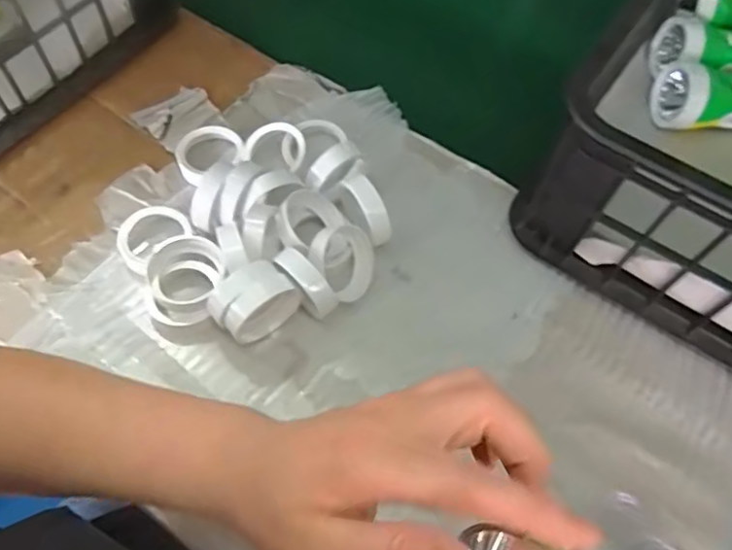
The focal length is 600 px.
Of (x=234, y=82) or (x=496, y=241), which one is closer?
(x=496, y=241)

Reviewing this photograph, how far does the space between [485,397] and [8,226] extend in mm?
387

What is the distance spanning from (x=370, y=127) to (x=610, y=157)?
0.209 meters

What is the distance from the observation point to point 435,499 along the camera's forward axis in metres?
0.227

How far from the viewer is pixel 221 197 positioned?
1.366ft

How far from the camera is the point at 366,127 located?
0.504 m

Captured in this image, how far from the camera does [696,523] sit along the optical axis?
373mm

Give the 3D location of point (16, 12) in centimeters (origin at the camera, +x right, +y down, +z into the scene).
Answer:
(-25.4, -19.1, 42.2)

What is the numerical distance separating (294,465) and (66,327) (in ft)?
0.791

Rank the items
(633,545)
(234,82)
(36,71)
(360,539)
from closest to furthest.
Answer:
(360,539) → (633,545) → (36,71) → (234,82)

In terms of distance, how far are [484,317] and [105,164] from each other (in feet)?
1.055

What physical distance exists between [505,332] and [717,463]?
151mm

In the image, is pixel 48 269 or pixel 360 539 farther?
pixel 48 269

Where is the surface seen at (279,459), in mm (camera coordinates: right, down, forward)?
(-36, 76, 248)

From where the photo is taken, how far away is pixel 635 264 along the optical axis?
42.1 centimetres

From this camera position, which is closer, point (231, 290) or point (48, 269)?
point (231, 290)

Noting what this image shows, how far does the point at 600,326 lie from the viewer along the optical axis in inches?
16.88

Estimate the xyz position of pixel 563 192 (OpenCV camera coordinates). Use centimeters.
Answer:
(13.4, -5.6, 41.1)

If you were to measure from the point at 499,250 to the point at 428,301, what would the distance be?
70 mm

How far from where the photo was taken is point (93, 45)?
0.506 m

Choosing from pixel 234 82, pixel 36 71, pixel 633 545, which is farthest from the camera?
pixel 234 82

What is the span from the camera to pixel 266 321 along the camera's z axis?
0.415 meters

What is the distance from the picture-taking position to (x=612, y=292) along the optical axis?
1.436 ft
